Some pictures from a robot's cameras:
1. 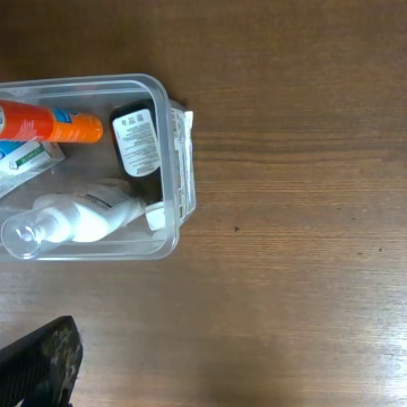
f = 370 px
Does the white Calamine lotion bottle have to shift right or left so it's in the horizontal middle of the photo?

Right.

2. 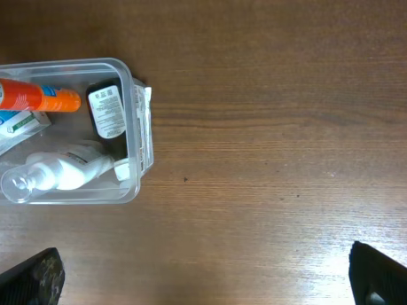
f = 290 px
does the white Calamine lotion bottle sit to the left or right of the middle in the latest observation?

Left.

